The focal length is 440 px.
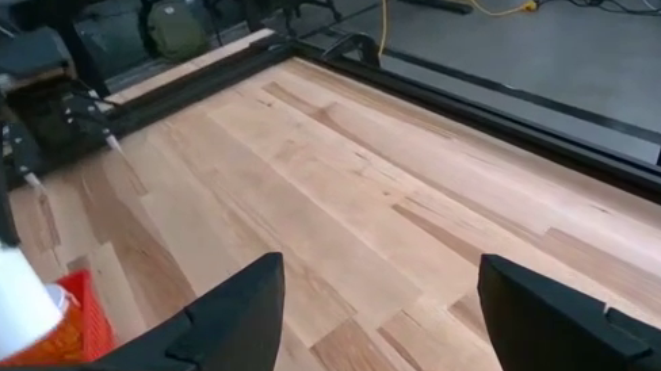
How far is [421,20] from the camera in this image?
323.1 cm

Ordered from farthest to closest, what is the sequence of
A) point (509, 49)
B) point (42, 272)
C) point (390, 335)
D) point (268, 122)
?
point (509, 49) → point (268, 122) → point (42, 272) → point (390, 335)

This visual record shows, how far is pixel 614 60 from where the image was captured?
7.367ft

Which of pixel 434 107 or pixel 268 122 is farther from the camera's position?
pixel 268 122

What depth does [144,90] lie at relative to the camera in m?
0.737

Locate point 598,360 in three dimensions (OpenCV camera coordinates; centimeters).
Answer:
(3.9, 2.5, 6.1)

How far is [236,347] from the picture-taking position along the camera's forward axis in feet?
0.235

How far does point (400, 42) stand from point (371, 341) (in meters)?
2.955

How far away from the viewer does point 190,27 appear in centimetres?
340.5

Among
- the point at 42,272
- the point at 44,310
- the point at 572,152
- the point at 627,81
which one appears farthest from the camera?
the point at 627,81

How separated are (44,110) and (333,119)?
1.245 ft

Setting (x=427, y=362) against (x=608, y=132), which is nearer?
(x=427, y=362)

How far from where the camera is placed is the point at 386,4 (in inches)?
141.19

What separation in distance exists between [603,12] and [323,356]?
321.0 centimetres

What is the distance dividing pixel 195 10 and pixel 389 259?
3576 mm

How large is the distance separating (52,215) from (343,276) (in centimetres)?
37.0

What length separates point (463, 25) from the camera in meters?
3.004

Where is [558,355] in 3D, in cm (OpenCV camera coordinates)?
(3.8, 2.8, 7.1)

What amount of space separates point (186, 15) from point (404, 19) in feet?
5.439

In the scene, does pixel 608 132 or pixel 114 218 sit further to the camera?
pixel 608 132

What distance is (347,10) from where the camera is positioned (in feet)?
11.746

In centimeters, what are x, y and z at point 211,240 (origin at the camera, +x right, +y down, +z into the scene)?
(-11.2, 5.2, 41.8)

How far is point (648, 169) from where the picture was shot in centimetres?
34.4
